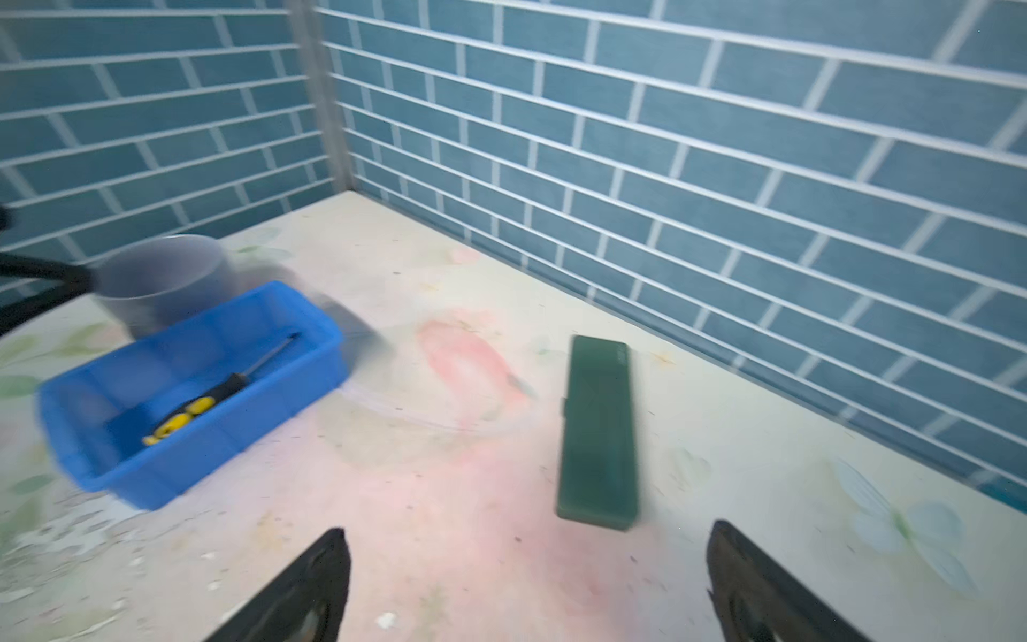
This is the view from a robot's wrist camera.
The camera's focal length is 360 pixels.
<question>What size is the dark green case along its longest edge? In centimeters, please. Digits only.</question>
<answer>20.0</answer>
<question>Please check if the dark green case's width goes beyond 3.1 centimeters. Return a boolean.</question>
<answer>True</answer>
